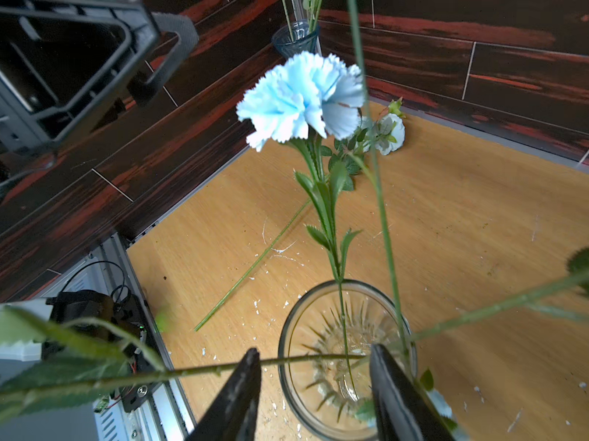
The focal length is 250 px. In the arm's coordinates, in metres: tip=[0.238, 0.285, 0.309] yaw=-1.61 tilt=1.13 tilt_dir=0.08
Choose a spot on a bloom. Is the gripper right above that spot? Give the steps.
Bloom: at (310, 90)
Spot straight below the gripper: (364, 403)
Gap right in the picture: about 0.009 m (measured parallel to the ground, though from here the point appears left of the landing spot)
Gap up in the picture: about 0.115 m
Picture right, in the arm's axes = (cos(yaw), sin(yaw)) = (cos(-1.61), sin(-1.61)) = (-0.039, -0.999)
Picture up, in the arm's axes = (-sin(yaw), cos(yaw)) = (0.999, -0.039)
Move = gap right * picture right + gap up * picture up = 0.009 * (-0.039, -0.999) + 0.115 * (0.999, -0.039) = (0.115, -0.013) m
Goal = tip + move = (0.238, 0.285) + (0.115, -0.013) = (0.353, 0.272) m
Distance to move = sqrt(0.115^2 + (-0.013)^2) = 0.116 m
Lined up (within 0.02 m)? 0.116 >= 0.02, so no
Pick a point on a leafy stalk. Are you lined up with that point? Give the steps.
Leafy stalk: at (207, 320)
Spot straight below the gripper: (364, 403)
Gap right in the picture: about -0.266 m
Gap up in the picture: about 0.116 m
Picture right, in the arm's axes = (cos(yaw), sin(yaw)) = (cos(-1.61), sin(-1.61)) = (-0.039, -0.999)
Picture up, in the arm's axes = (-sin(yaw), cos(yaw)) = (0.999, -0.039)
Move = gap right * picture right + gap up * picture up = -0.266 * (-0.039, -0.999) + 0.116 * (0.999, -0.039) = (0.126, 0.261) m
Goal = tip + move = (0.238, 0.285) + (0.126, 0.261) = (0.364, 0.546) m
Distance to move = sqrt(0.126^2 + 0.261^2) = 0.290 m
Lined up (within 0.02 m)? 0.290 >= 0.02, so no
